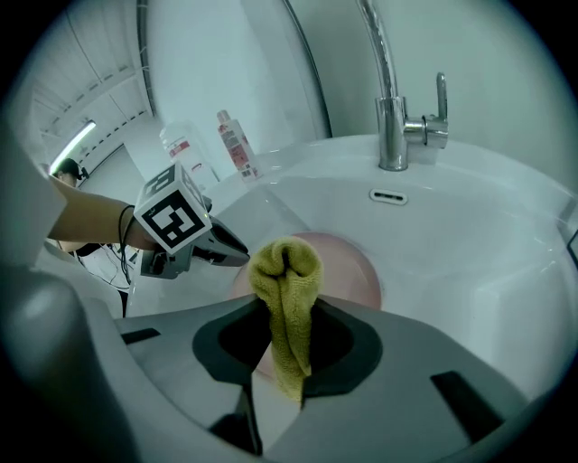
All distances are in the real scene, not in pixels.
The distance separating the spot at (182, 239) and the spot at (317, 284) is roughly 15.8 cm.
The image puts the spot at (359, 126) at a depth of 31.5 cm.
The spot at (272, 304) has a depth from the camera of 7.7 cm.
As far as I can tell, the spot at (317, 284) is 7.8 cm from the camera.
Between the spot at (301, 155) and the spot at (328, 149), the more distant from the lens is the spot at (301, 155).
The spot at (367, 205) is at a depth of 19.7 cm.
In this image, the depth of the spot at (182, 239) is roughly 13.9 cm.
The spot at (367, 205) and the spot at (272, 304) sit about 19.8 cm from each other.
